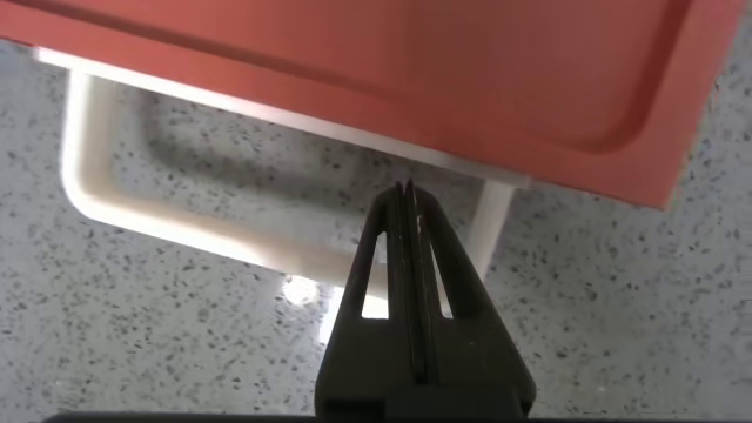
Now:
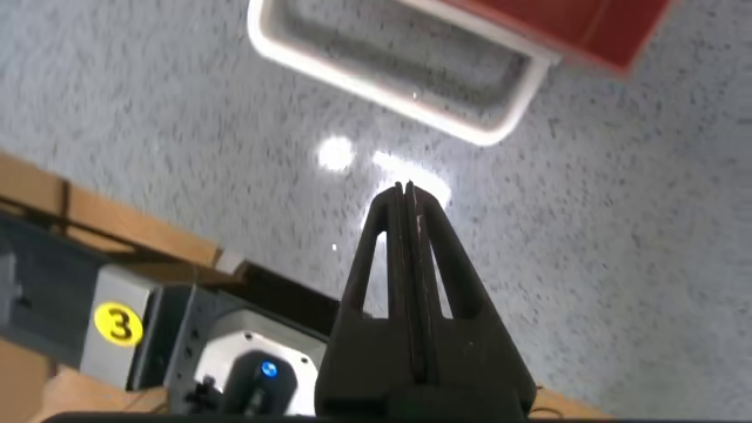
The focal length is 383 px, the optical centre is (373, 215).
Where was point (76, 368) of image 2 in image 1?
out of view
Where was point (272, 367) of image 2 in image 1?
out of view
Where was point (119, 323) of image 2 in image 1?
out of view
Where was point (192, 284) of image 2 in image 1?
out of view
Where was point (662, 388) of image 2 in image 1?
out of view
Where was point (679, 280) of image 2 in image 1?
out of view
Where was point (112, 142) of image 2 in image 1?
out of view
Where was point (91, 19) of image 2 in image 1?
out of view
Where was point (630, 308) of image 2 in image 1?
out of view
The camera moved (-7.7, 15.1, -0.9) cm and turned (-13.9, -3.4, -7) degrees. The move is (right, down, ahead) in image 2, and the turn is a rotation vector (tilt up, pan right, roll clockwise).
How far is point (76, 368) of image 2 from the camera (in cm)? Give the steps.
Same point in image 1: out of view, so can't triangulate
Estimated depth ≈ 40.3 cm
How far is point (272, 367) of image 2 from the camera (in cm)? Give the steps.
Same point in image 1: out of view, so can't triangulate
Estimated depth ≈ 39.9 cm
